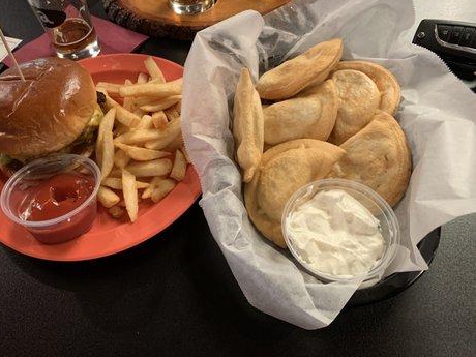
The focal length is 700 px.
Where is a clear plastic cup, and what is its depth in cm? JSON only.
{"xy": [368, 204], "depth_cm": 48.1}
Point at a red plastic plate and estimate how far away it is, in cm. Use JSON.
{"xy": [105, 224], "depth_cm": 55.3}
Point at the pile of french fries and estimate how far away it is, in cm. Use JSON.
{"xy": [141, 142], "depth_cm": 57.0}
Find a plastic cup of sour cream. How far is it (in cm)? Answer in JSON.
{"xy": [340, 232], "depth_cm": 46.4}
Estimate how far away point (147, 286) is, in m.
0.519
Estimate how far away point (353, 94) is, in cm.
53.4
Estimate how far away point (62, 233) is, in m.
0.521
